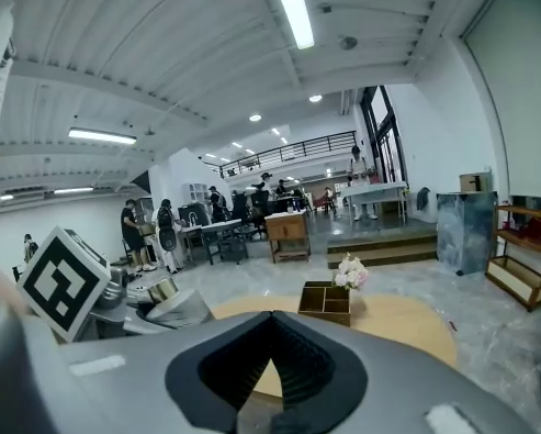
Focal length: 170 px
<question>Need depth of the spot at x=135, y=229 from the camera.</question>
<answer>about 308.6 cm</answer>
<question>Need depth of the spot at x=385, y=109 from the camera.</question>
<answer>about 350.1 cm</answer>
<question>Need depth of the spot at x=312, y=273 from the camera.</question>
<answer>about 195.8 cm</answer>
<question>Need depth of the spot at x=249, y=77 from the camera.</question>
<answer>about 204.2 cm</answer>
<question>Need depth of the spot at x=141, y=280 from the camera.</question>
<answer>about 261.2 cm</answer>
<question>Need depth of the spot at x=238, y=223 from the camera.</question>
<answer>about 293.6 cm</answer>
